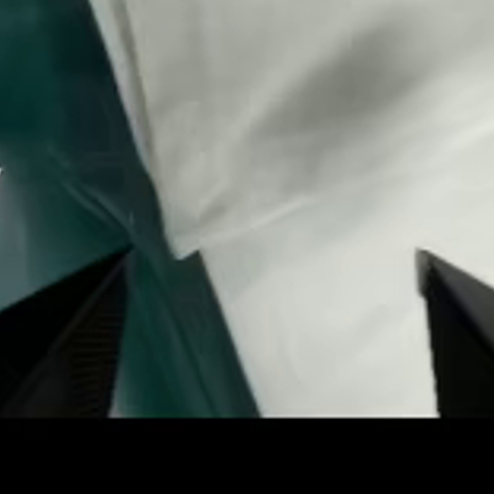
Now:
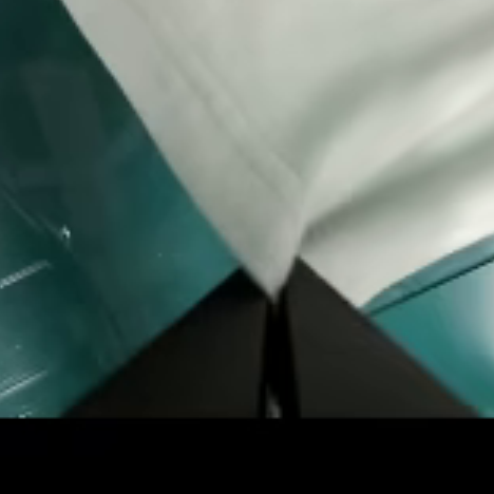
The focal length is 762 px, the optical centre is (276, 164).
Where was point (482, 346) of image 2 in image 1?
out of view
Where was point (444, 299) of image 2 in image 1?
out of view
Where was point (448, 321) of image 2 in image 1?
out of view
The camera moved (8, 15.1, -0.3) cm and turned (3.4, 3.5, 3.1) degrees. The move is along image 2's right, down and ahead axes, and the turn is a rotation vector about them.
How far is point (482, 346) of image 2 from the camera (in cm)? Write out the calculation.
In image 1: out of view, so can't triangulate
Estimated depth ~ 41.4 cm
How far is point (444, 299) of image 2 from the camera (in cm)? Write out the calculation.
In image 1: out of view, so can't triangulate
Estimated depth ~ 39.1 cm
